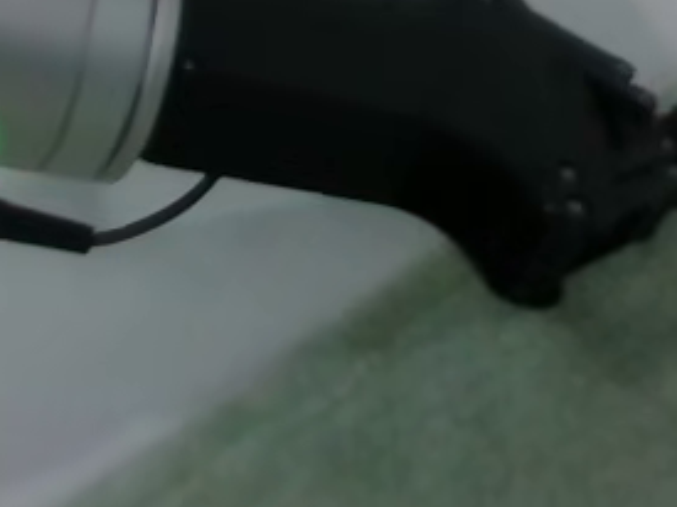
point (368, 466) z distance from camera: 34.2 cm.
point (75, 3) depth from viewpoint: 27.1 cm.
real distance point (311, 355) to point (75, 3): 12.2 cm.
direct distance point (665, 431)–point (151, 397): 12.8 cm.
